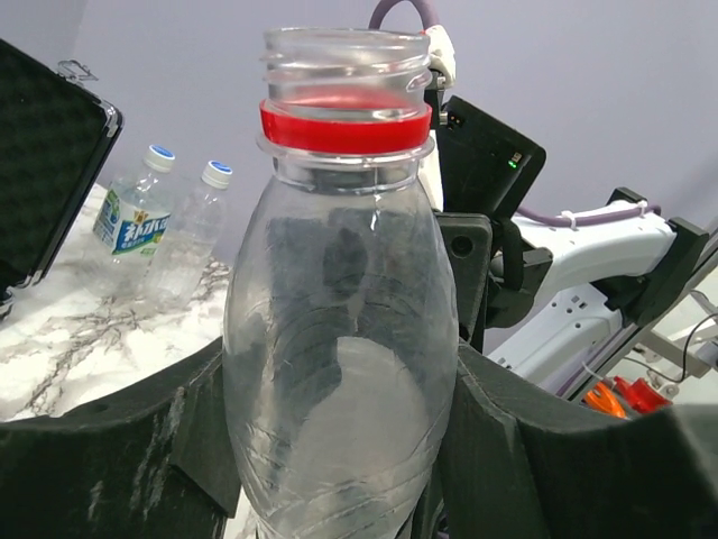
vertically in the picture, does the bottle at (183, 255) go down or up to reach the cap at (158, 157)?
up
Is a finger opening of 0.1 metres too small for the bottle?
no
